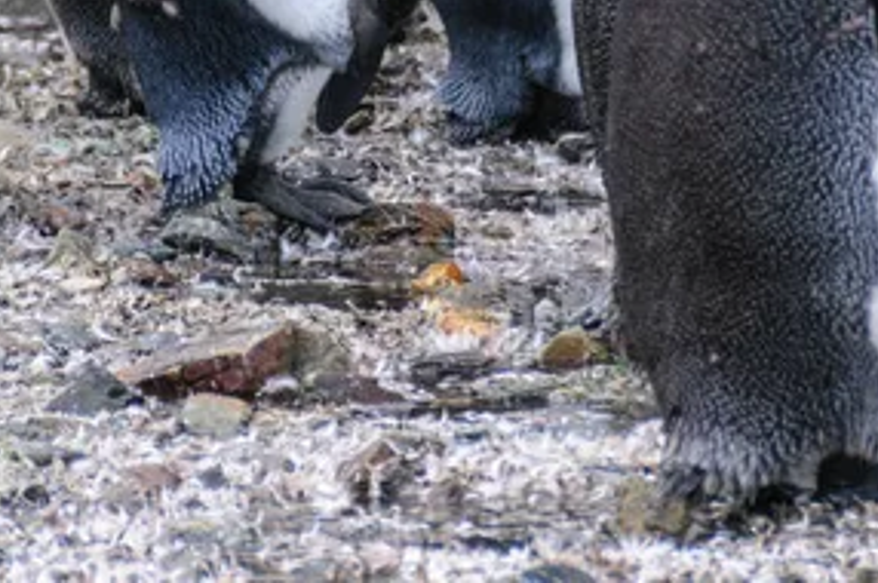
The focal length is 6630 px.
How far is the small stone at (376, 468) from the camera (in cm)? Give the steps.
Edge pixels: (352, 501), (405, 455)
Actual span ≈ 7.4 cm
Apparent span = √((405 − 352)² + (501 − 455)²) = 70 px
Depth = focal length × actual span ÷ apparent span = 6630 × 7.4 ÷ 70 = 700.9 cm
